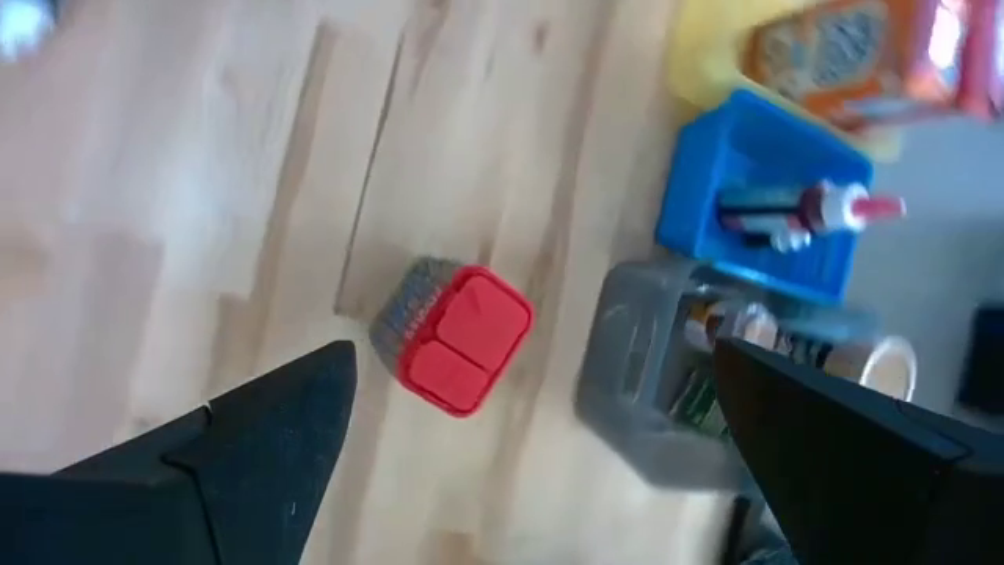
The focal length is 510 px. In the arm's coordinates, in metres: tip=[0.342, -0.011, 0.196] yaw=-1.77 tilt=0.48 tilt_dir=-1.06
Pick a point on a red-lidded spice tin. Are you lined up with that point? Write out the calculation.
Red-lidded spice tin: pixel (457, 336)
Spot straight below the gripper: (389, 293)
Offset right in the picture ≈ 0.018 m
Offset up in the picture ≈ -0.014 m
Picture right, in the arm's axes = (cos(yaw), sin(yaw)) = (cos(-1.77), sin(-1.77)) = (-0.198, -0.980)
Picture up, in the arm's axes = (-sin(yaw), cos(yaw)) = (0.980, -0.198)
Move = offset right × picture right + offset up × picture up = 0.018 × (-0.198, -0.980) + (-0.014) × (0.980, -0.198) = (-0.017, -0.015) m
Goal = tip + move = (0.342, -0.011) + (-0.017, -0.015) = (0.325, -0.026) m
Distance to move = √((-0.017)² + (-0.015)²) = 0.023 m
Lined up (within 0.02 m)? 0.023 ≥ 0.02, so no
